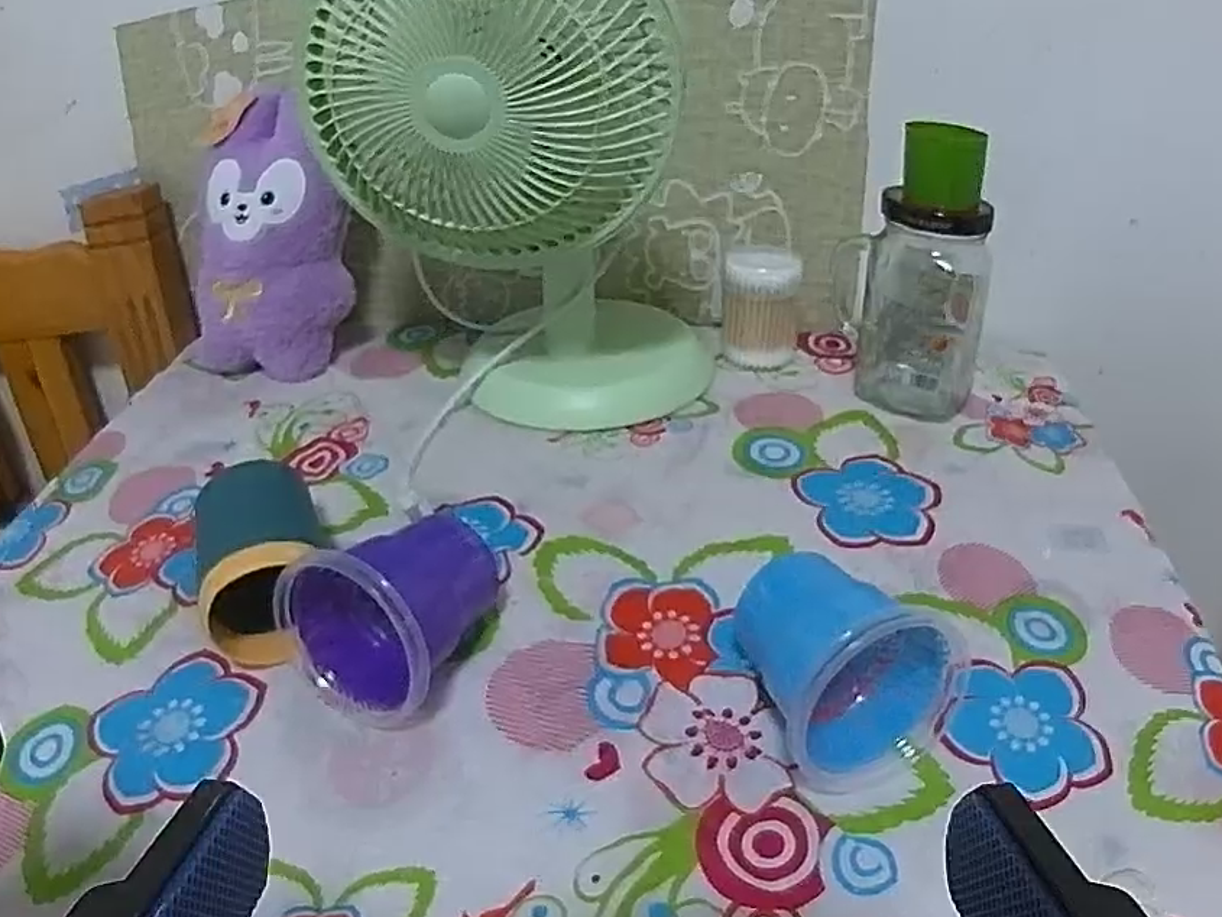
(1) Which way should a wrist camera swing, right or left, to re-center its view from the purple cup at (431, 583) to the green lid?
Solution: Right.
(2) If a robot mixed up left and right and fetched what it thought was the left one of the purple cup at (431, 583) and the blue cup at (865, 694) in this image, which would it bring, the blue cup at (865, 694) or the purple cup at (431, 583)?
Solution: The blue cup.
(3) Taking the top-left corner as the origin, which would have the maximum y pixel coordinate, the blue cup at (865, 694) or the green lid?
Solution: The blue cup.
